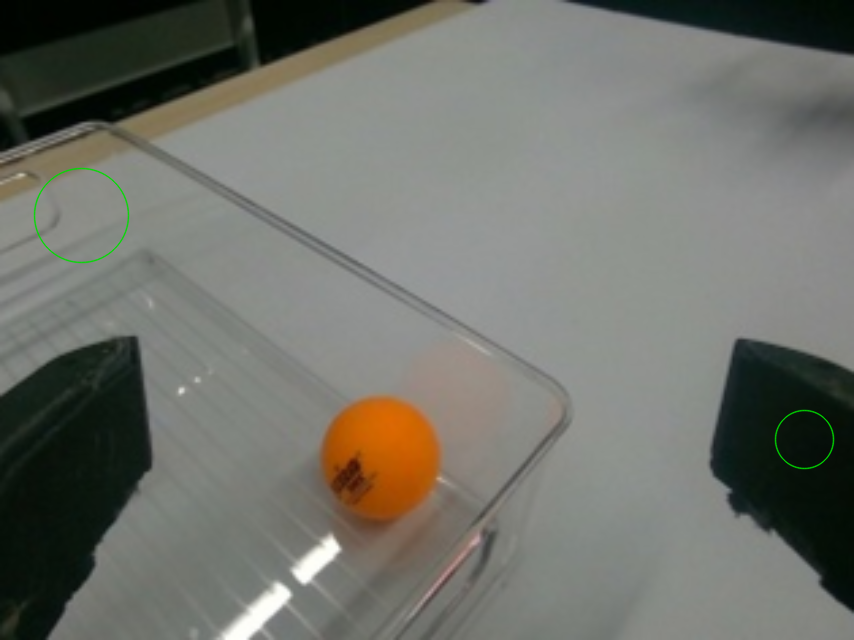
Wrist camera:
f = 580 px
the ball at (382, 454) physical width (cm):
4
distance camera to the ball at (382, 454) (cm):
18
